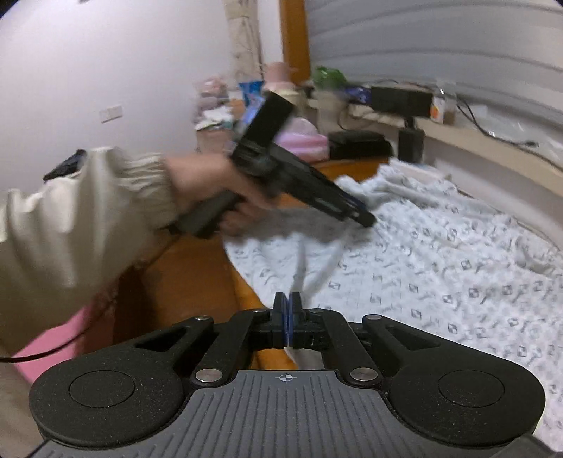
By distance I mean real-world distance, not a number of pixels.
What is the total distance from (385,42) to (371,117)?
259mm

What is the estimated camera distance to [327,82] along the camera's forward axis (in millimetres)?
586

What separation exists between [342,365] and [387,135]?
626mm

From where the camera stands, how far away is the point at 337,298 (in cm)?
21.7

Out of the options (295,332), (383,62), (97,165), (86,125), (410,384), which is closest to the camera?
(410,384)

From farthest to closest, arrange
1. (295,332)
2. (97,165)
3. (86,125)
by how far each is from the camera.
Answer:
(86,125), (97,165), (295,332)

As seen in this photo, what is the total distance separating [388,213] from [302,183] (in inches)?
4.99

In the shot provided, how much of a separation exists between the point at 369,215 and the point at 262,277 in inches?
5.16

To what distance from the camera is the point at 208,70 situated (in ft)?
4.569

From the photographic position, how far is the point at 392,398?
0.046 meters

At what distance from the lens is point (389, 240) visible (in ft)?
0.902

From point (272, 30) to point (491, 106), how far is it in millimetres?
1105

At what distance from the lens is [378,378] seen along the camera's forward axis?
0.175ft

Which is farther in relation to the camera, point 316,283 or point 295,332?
point 316,283

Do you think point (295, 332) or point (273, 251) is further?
point (273, 251)

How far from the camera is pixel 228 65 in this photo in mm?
1414

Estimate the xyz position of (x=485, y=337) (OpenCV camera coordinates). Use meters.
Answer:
(0.160, 0.083, 0.156)

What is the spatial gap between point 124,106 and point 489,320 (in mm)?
1940

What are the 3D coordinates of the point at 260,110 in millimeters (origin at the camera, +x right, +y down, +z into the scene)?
(-25, -115, 223)

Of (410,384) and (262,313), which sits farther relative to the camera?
(262,313)

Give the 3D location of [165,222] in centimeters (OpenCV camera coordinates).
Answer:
(-13.6, -1.4, 27.4)

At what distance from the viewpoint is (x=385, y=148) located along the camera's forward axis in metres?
0.566

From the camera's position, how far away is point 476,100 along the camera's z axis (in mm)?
368
